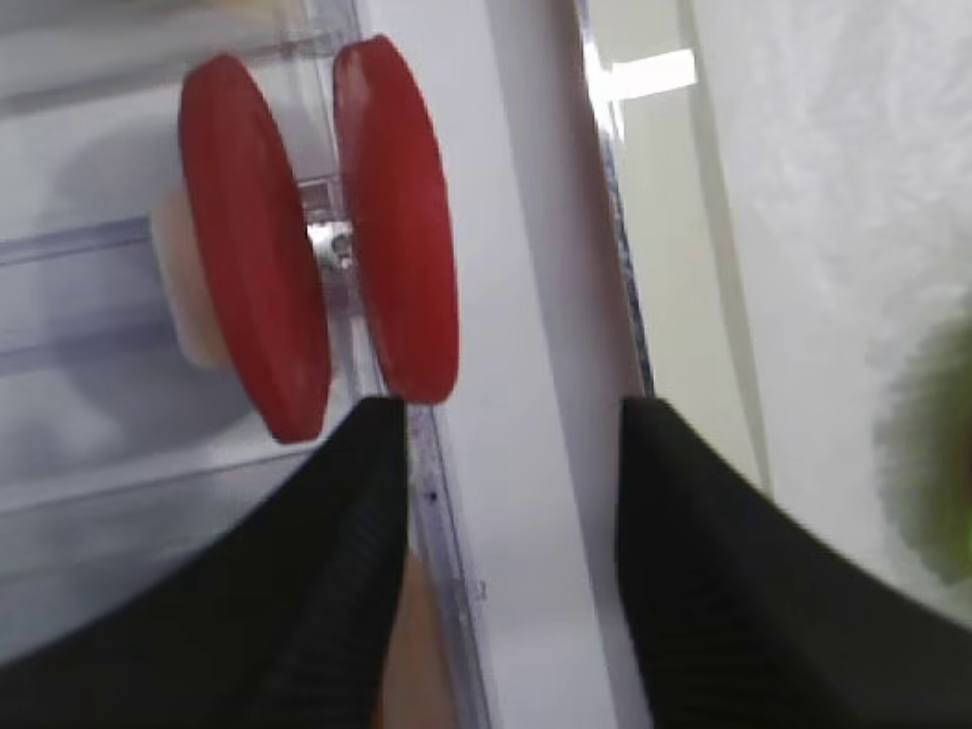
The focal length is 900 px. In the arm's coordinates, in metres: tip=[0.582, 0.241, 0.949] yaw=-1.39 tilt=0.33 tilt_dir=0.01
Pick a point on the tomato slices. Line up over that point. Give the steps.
Tomato slices: at (260, 248)
Where the gripper would land: (483, 330)
Error right in the picture ≈ -0.047 m
Error up in the picture ≈ 0.026 m
Picture right, in the arm's axes = (cos(yaw), sin(yaw)) = (cos(-1.39), sin(-1.39)) = (0.180, -0.984)
Picture up, in the arm's axes = (-sin(yaw), cos(yaw)) = (0.984, 0.180)
Move = error right * picture right + error up * picture up = -0.047 * (0.180, -0.984) + 0.026 * (0.984, 0.180) = (0.017, 0.051) m
Goal = tip + move = (0.582, 0.241) + (0.017, 0.051) = (0.599, 0.292) m
Distance to move = sqrt(0.017^2 + 0.051^2) = 0.054 m
Already lined up (within 0.02 m)? 0.054 >= 0.02, so no
